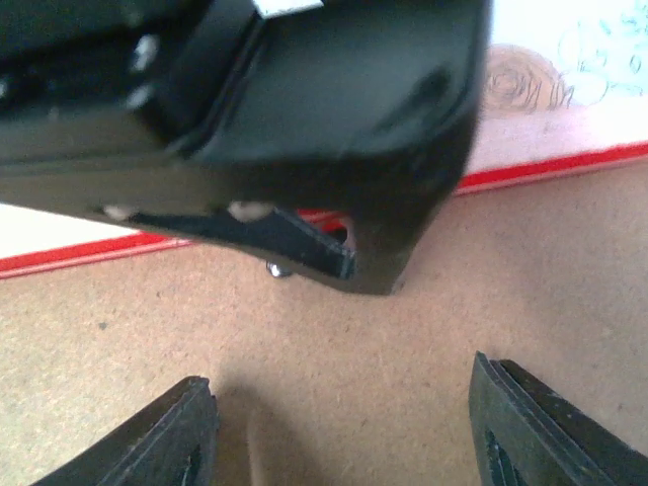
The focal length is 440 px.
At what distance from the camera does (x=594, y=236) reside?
111 mm

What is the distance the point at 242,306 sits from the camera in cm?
10.9

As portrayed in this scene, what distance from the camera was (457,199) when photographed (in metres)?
0.119

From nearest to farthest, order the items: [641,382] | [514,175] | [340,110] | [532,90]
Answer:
[340,110]
[641,382]
[514,175]
[532,90]

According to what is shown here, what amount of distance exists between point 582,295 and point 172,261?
0.343 feet

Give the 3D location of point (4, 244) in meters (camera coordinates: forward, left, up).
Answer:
(0.120, 0.088, 0.000)

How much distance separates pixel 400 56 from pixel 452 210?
0.293ft

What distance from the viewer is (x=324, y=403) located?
0.323 feet

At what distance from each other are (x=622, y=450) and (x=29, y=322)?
127 mm

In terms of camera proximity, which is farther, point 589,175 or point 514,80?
point 514,80

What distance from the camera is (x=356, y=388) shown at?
9.9 centimetres

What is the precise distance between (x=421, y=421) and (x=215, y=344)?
0.051 metres

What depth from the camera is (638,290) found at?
0.343 feet

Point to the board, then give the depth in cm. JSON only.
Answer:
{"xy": [336, 305], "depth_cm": 10.8}

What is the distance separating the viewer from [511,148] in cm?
11.8

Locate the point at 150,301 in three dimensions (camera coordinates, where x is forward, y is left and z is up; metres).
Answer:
(0.111, 0.044, -0.015)

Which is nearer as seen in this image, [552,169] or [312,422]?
[312,422]

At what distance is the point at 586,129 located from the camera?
118mm
